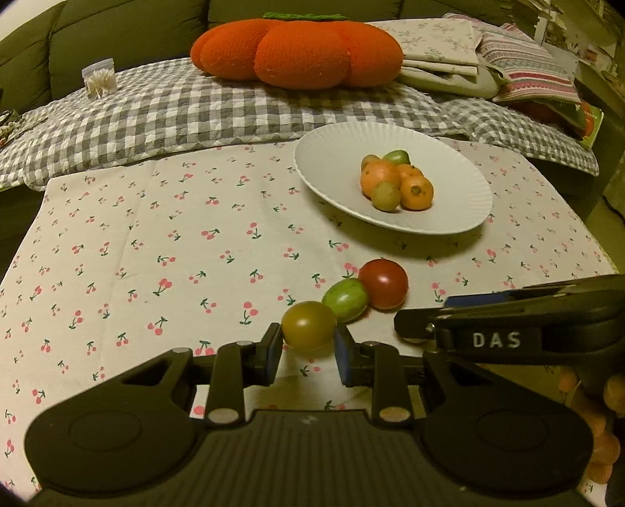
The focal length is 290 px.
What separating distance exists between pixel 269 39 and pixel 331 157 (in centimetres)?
19.2

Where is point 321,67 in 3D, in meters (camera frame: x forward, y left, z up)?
(0.315, -0.017, 0.252)

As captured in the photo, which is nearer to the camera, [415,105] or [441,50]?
[415,105]

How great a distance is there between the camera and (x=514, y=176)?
0.36 metres

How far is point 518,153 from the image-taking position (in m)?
0.40

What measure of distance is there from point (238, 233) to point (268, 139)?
0.16 meters

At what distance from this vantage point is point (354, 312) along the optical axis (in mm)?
187

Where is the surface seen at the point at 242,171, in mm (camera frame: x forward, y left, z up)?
(308, 74, 101)

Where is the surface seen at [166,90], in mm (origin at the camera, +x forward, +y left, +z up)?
(342, 213, 258)

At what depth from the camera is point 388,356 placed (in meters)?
0.09

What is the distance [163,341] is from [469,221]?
10.39 inches

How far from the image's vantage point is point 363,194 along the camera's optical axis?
0.925 feet

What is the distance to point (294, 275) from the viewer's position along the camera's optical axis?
0.727 ft

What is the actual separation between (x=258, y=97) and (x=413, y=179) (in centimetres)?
24.3

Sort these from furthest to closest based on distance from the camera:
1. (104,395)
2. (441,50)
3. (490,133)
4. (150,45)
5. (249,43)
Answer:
(150,45) → (441,50) → (490,133) → (249,43) → (104,395)

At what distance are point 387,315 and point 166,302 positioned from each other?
0.17 meters

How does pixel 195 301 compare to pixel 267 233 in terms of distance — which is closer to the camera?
pixel 195 301

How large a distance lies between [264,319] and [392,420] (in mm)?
147

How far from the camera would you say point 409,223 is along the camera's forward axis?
0.768ft

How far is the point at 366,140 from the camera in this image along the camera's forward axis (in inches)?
13.08

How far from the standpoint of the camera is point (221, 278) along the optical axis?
0.22m

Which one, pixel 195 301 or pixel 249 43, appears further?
pixel 249 43

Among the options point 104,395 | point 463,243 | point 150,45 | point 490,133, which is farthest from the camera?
point 150,45
